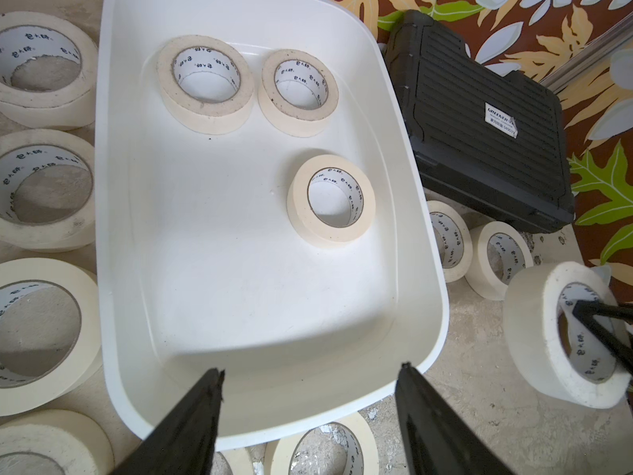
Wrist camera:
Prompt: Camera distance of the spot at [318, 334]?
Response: 33.1 cm

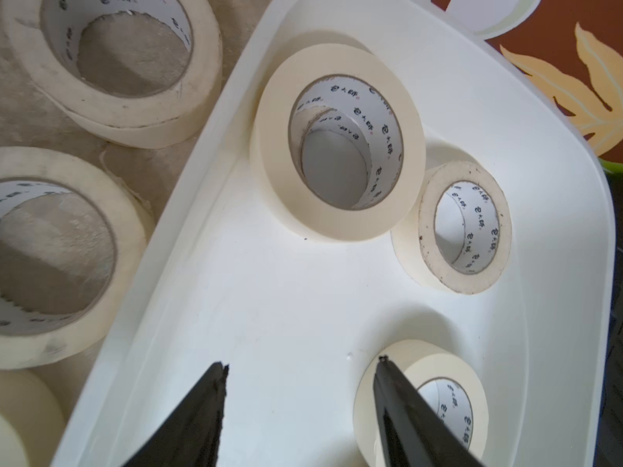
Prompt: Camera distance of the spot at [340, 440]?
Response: 22.9 cm

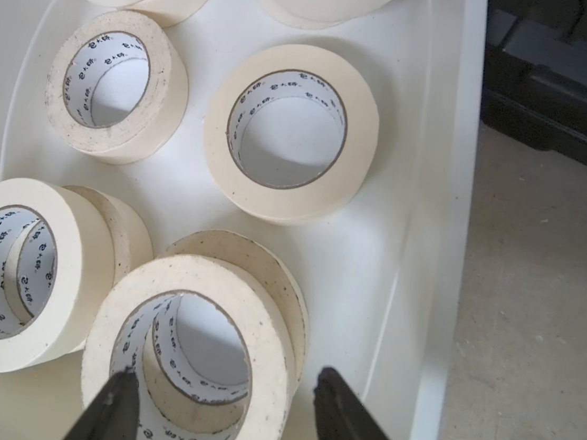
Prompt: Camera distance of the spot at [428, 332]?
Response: 16.7 cm

